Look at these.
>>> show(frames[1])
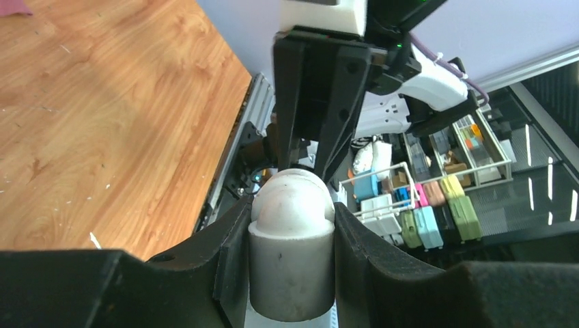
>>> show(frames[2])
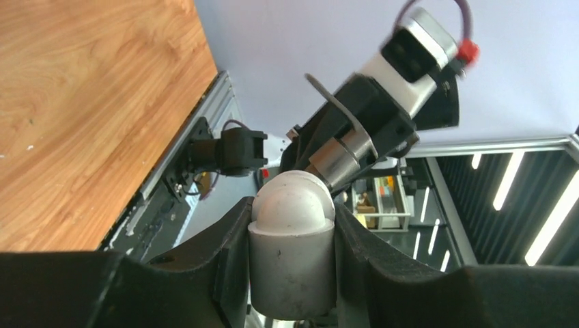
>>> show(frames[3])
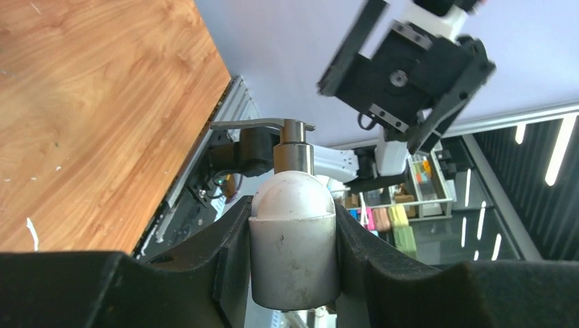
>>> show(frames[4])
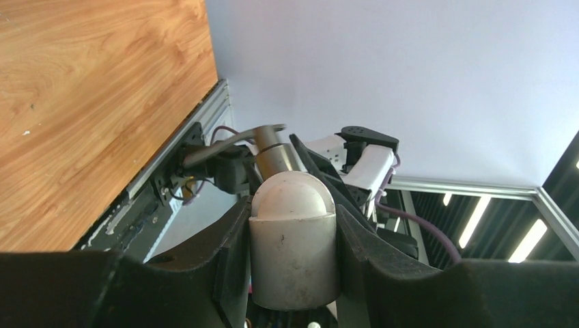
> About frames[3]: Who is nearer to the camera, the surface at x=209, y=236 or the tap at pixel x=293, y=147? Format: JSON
{"answer": "surface at x=209, y=236"}
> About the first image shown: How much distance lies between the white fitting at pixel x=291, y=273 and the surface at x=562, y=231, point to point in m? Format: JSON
{"answer_m": 4.50}
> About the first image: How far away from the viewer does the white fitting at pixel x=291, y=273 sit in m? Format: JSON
{"answer_m": 0.11}
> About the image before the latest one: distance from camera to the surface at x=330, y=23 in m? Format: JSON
{"answer_m": 0.68}
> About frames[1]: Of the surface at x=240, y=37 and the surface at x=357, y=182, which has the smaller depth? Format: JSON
{"answer": "surface at x=240, y=37"}
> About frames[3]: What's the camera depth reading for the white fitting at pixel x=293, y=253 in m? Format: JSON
{"answer_m": 0.11}
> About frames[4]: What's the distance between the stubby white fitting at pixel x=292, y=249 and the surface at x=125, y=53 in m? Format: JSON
{"answer_m": 0.42}
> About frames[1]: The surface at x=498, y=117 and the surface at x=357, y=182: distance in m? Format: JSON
{"answer_m": 2.23}
